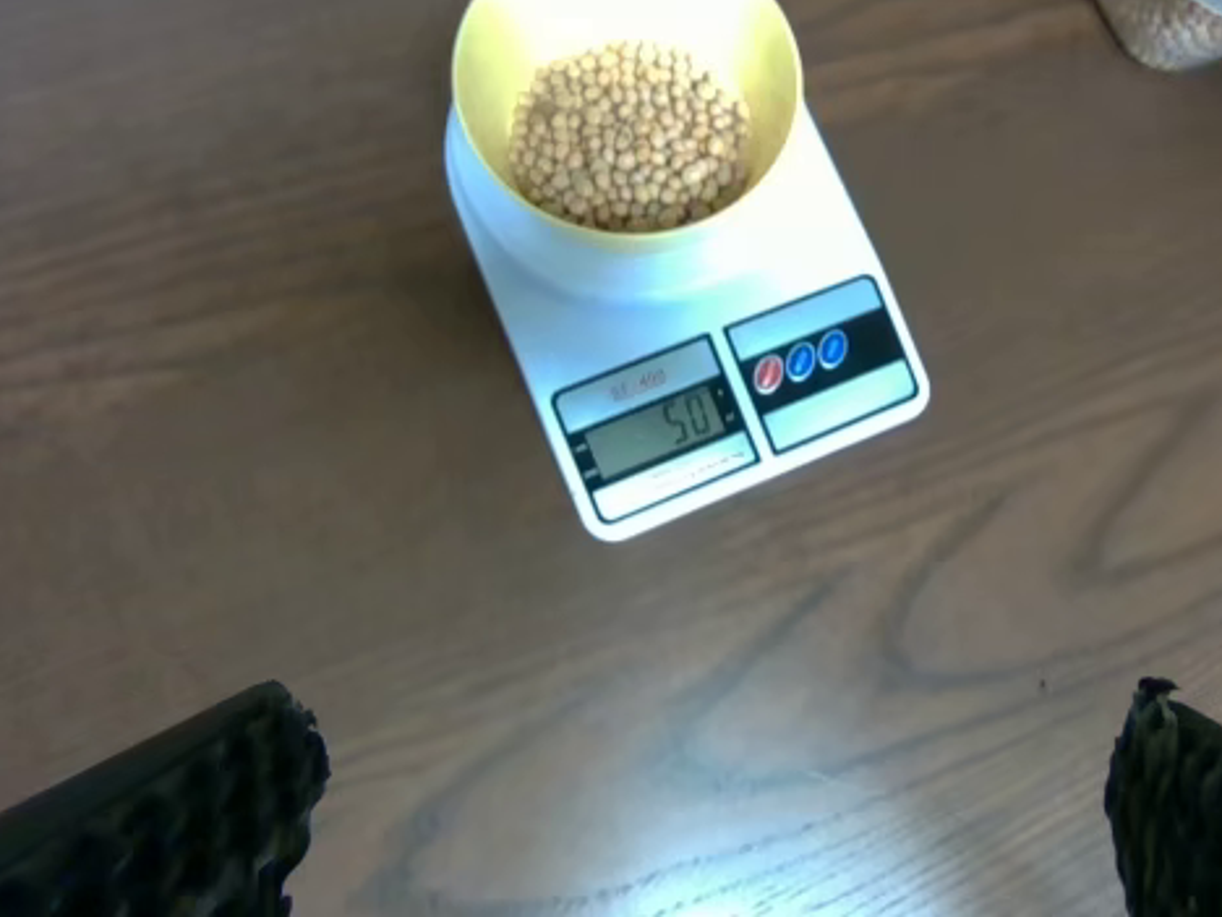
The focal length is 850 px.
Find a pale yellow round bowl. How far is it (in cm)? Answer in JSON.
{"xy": [750, 45], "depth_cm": 31.3}
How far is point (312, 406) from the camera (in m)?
0.336
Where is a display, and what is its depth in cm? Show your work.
Position in the image: (680, 421)
Edges: (594, 456), (717, 406)
Size in the image = sqrt((717 - 594)**2 + (456 - 406)**2) = 133 px
Physical size ~ 5.2 cm
Depth = focal length * physical size / size in the image = 850 * 5.2 / 133 = 33.2 cm
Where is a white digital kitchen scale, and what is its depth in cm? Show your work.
Position in the image: (714, 353)
Edges: (509, 338), (850, 199)
Size in the image = sqrt((850 - 509)**2 + (338 - 199)**2) = 368 px
Physical size ~ 15.0 cm
Depth = focal length * physical size / size in the image = 850 * 15.0 / 368 = 34.6 cm
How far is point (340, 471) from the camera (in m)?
0.332
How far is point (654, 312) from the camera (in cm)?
33.3
